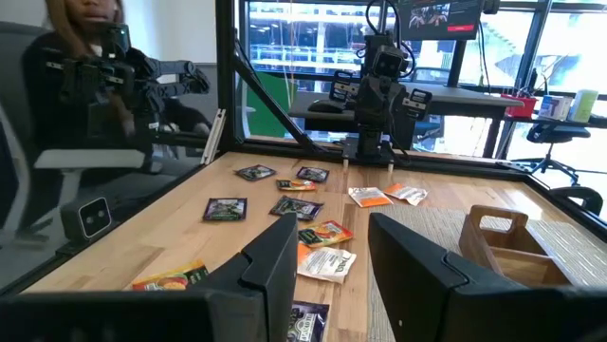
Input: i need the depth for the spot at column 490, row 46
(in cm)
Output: 319.7 cm.
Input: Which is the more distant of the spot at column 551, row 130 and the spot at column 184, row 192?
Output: The spot at column 551, row 130.
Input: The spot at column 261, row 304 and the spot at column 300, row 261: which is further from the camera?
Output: The spot at column 300, row 261.
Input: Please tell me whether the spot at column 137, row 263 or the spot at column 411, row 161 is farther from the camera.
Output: The spot at column 411, row 161.
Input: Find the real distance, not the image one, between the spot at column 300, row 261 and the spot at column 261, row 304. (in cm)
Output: 34.1 cm.
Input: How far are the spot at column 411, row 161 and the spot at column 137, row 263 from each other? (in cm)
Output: 60.8 cm.
